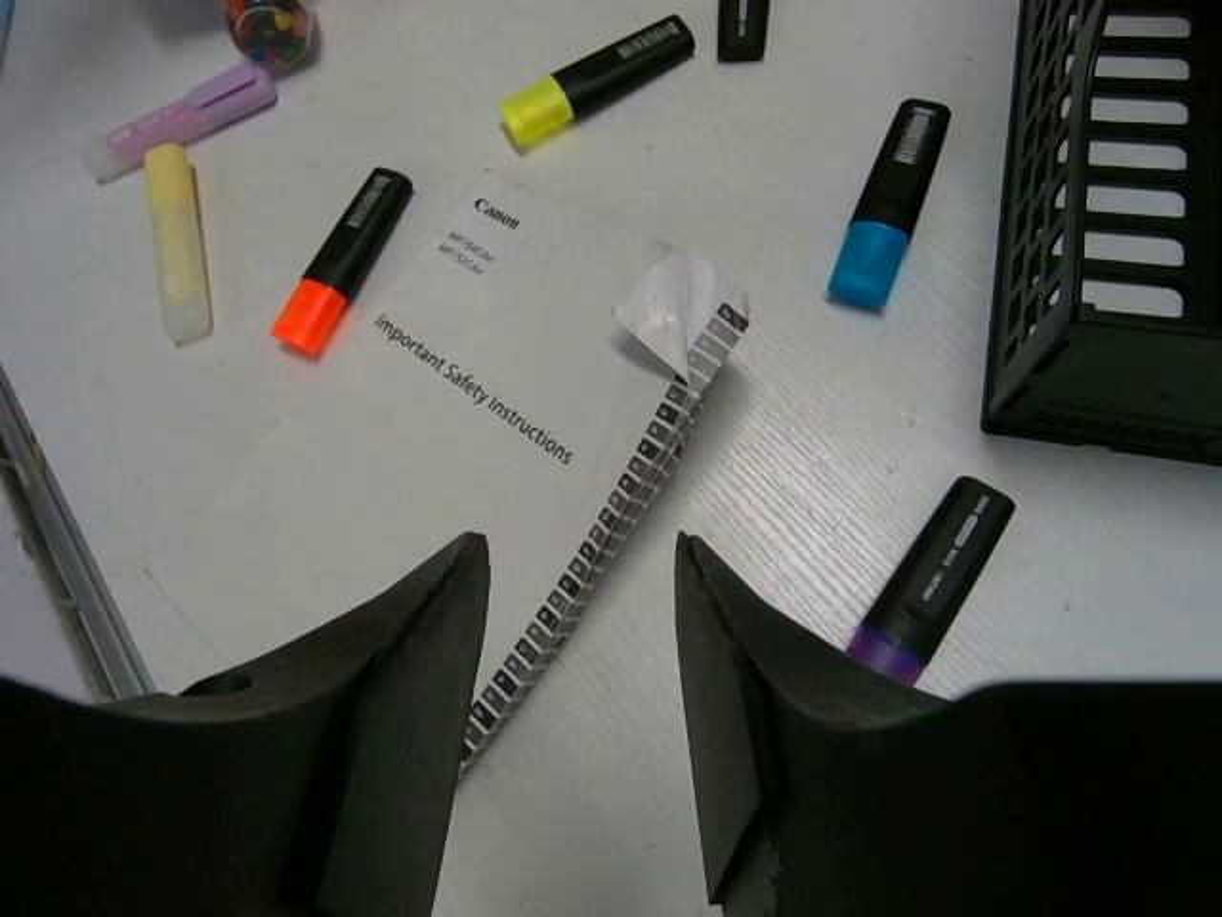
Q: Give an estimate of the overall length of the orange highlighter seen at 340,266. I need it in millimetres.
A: 106mm
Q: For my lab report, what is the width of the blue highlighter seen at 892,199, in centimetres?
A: 2.5cm
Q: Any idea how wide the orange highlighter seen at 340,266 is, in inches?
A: 1.0in
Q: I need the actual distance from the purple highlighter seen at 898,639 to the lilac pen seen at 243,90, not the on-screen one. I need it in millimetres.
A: 445mm
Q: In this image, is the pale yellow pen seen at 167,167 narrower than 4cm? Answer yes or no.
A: yes
